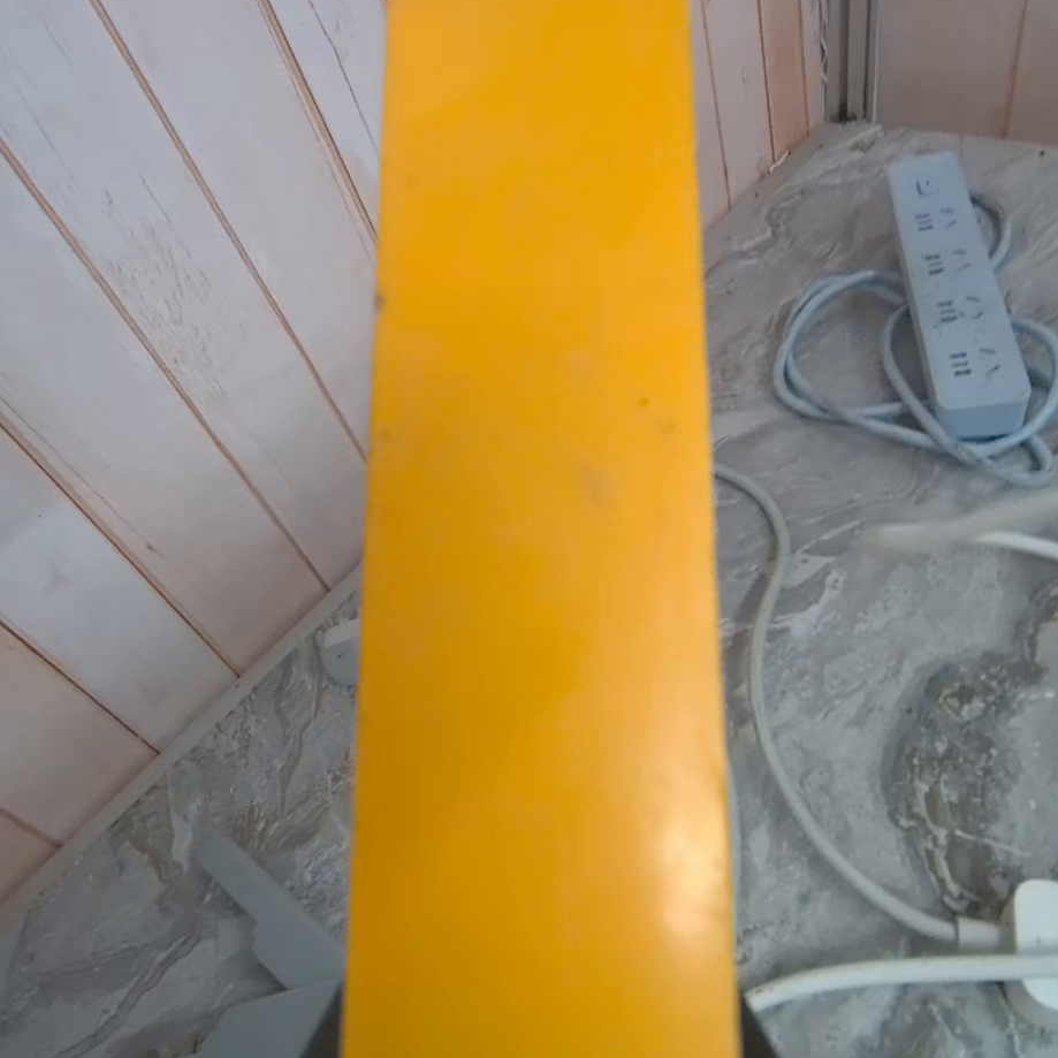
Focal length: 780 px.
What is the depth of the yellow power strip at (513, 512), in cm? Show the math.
Actual size ≈ 2.7 cm
Endpoints: (366, 512), (713, 512)
Apparent size = 713 - 366 = 347 px
Depth = focal length × actual size / apparent size = 780 × 2.7 / 347 = 6.1 cm
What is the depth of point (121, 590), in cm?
41.4
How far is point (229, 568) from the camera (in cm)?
45.7
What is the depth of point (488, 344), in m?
0.06
